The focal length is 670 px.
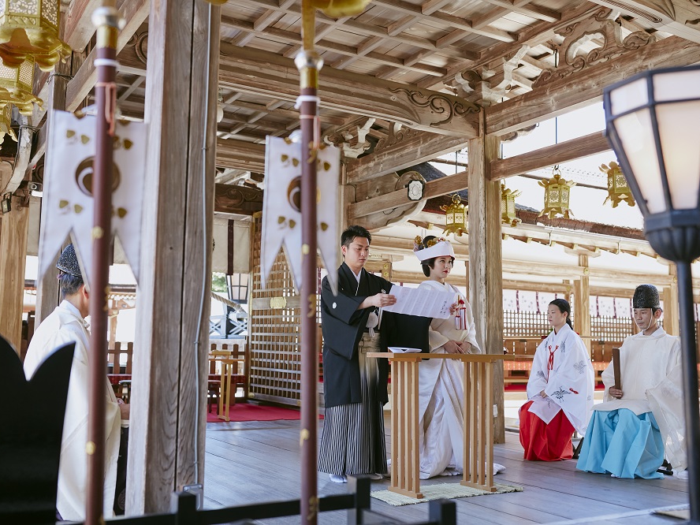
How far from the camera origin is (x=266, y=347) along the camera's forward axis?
9.90m

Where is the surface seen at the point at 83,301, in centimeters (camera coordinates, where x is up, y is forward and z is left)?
(-16, 279, 110)

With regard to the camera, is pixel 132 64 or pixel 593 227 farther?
pixel 593 227

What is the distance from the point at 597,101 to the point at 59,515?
491cm

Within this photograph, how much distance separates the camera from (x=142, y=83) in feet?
21.7

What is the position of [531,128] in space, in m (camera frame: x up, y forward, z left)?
(1.31, 6.61, -1.78)

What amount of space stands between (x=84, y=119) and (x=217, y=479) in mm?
3217

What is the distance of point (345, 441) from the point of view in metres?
4.32

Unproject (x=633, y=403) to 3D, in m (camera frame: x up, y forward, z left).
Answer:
(-1.00, 4.79, -2.01)

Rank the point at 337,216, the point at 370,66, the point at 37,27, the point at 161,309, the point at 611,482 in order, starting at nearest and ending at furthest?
1. the point at 337,216
2. the point at 161,309
3. the point at 37,27
4. the point at 611,482
5. the point at 370,66

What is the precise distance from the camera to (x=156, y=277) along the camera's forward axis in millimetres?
2413

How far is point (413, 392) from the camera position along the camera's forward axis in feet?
12.5

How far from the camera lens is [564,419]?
5428 millimetres

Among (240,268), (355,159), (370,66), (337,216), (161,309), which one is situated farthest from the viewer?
(240,268)

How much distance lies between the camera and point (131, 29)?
3965 millimetres

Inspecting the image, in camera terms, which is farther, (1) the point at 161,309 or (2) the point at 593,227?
(2) the point at 593,227

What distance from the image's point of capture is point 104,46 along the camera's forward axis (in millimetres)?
1415

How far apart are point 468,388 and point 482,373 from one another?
0.52ft

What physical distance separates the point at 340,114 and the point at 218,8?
5013mm

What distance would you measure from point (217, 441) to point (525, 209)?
6.58 metres

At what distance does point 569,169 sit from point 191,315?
963 cm

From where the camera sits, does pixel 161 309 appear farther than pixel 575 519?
No

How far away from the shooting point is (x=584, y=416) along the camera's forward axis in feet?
17.3
